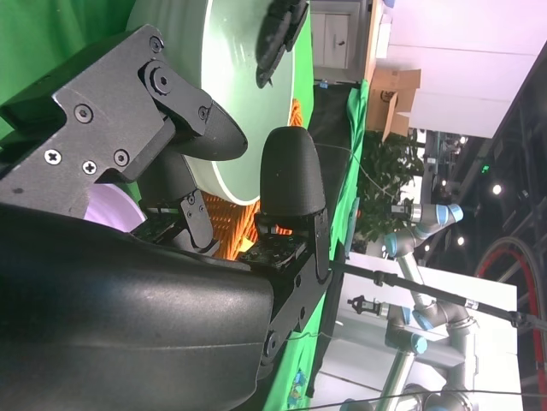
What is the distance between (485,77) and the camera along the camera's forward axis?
2.126 m

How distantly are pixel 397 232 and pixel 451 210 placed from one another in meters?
0.363

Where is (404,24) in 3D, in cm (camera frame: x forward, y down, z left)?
(197.6, -108.3, -76.5)

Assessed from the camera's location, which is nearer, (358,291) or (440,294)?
(440,294)

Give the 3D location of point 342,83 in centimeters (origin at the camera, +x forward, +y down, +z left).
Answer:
(129.9, -47.5, -25.4)

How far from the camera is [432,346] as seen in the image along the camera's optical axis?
150.6 cm

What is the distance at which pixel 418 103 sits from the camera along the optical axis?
240.2cm

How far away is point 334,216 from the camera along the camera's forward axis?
1043 millimetres

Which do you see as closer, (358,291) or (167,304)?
(167,304)

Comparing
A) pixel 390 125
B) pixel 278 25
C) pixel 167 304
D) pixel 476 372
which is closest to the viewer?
pixel 167 304

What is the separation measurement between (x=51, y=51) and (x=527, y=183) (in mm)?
5103

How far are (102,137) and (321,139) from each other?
1.134 m

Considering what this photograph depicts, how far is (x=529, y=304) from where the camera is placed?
12.748ft

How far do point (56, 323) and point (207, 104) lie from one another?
3.64 inches

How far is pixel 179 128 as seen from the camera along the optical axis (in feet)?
0.408

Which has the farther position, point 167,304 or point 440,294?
point 440,294

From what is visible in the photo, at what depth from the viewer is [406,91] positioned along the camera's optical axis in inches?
84.41

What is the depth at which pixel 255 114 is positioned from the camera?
1.139 ft

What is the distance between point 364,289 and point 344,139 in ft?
3.388

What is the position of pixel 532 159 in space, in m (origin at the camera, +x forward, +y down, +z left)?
(4.008, -0.548, -3.121)

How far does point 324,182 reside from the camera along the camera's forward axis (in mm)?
1100

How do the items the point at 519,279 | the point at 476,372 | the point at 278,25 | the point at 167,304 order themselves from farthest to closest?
the point at 519,279, the point at 476,372, the point at 278,25, the point at 167,304

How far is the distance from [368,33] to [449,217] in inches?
45.04
